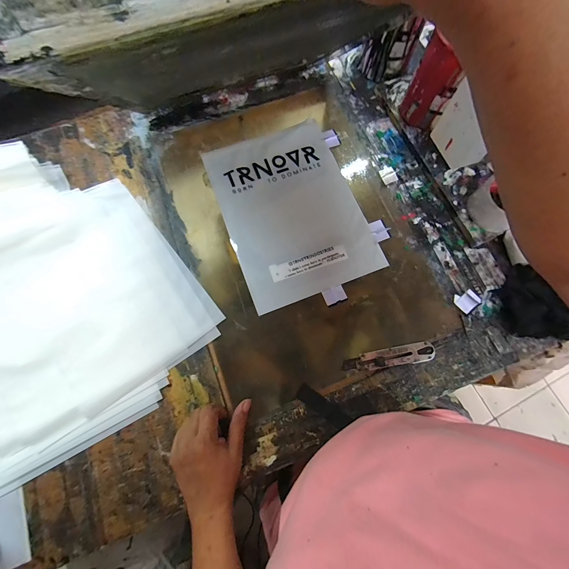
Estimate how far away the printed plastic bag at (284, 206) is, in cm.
52.2
